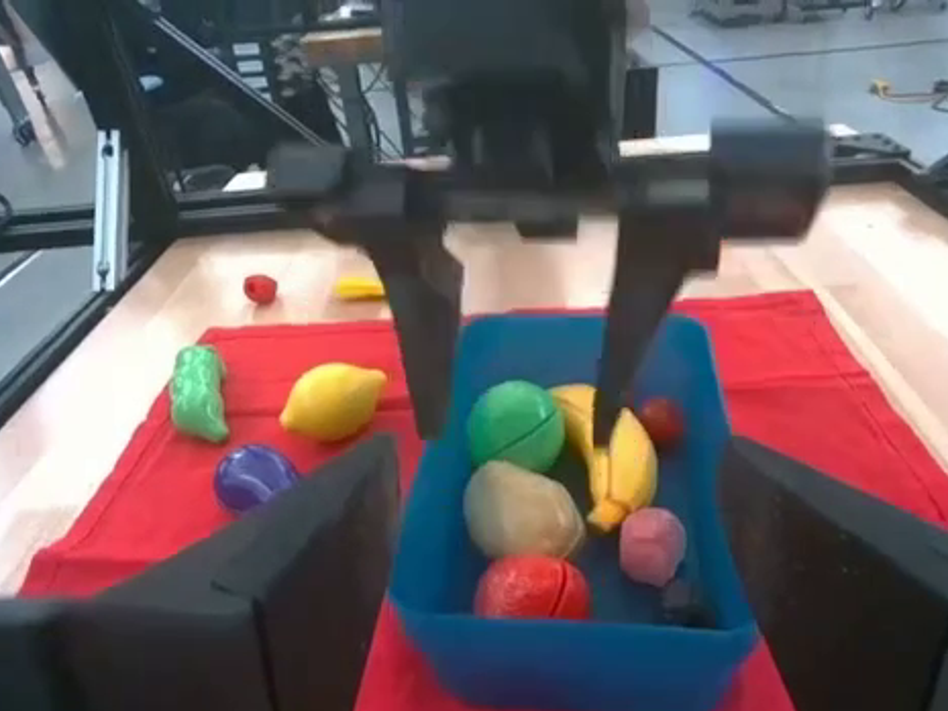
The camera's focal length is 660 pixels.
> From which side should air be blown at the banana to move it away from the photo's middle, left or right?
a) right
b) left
b
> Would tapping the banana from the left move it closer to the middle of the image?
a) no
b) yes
a
